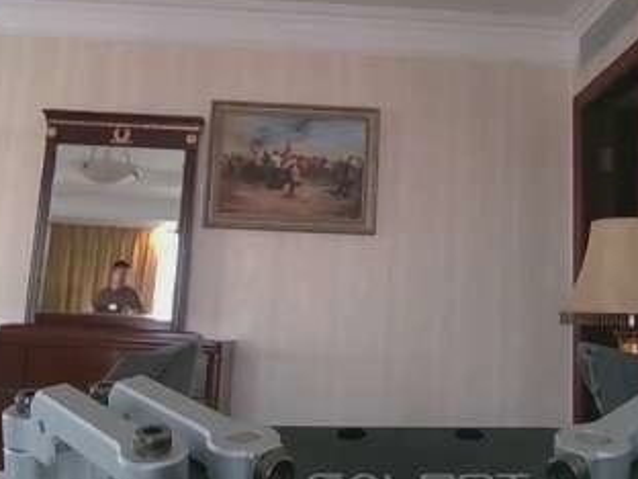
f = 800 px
how far away is point (403, 293) from the camera in this shot
3.70 meters

Compute the depth of point (516, 58) in camera coordinates.
3.82 meters

Estimate the camera's range to point (412, 140).
3.78 meters

Now find how far point (403, 293) is from point (516, 58).
1.27 meters

how about point (17, 269), is it farther than 3 meters from the camera
yes

Please report the distance between the lens and point (180, 199).
3.70 meters

How far back from the lens is point (29, 201)?
3.74 meters

